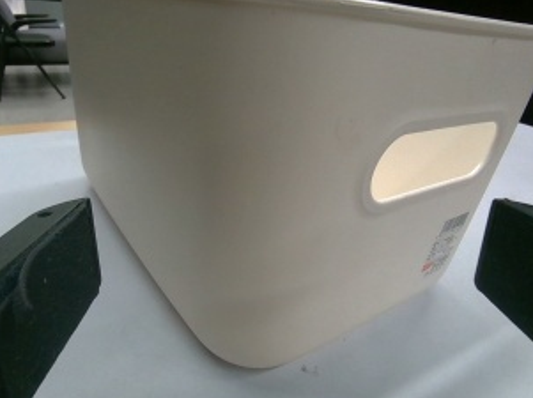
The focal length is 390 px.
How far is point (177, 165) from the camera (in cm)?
14.3
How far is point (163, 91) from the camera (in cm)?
13.9
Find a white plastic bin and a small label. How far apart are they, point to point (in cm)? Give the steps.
White plastic bin: at (296, 119), depth ≈ 11.0 cm
Small label: at (445, 243), depth ≈ 20.6 cm
Difference in the image plane ≈ 10.3 cm
Depth difference = 20.6 - 11.0 = 9.6 cm
Total distance = √(difference in the image plane² + depth difference²) = √(10.3² + 9.6²) = 14.1 cm
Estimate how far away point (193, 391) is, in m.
0.167
